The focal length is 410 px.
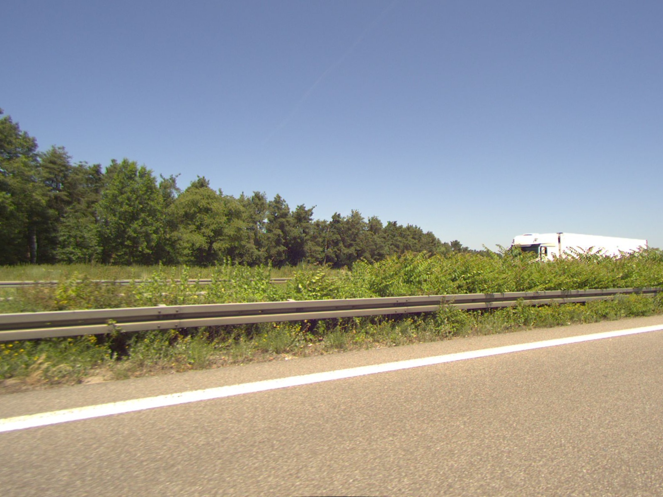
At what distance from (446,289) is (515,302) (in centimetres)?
241

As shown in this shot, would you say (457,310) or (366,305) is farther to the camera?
(457,310)

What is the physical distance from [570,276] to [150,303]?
9507mm

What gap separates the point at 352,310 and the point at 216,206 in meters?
57.6

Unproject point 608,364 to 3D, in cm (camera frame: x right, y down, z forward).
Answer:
(388, 156, 561)

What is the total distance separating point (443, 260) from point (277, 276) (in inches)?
791

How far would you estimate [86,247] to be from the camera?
182 ft

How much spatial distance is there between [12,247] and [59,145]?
1835 cm

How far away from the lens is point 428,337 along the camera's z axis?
7.26 m

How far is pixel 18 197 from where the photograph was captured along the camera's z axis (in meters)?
46.7

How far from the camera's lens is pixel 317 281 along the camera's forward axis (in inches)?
273

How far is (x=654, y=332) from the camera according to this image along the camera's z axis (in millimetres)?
8074

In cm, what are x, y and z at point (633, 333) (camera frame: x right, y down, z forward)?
(591, 160, 781)

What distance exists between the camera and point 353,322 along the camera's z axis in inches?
282

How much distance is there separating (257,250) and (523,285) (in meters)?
71.9

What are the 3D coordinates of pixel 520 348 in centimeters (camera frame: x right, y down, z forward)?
(304, 154, 647)

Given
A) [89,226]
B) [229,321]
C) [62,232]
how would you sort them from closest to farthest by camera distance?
[229,321] < [62,232] < [89,226]

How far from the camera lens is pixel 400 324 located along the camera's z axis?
744cm

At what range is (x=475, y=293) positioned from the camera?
850cm

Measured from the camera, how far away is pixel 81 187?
6375cm

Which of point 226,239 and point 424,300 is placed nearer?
point 424,300

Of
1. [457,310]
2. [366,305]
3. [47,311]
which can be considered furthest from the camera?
[457,310]
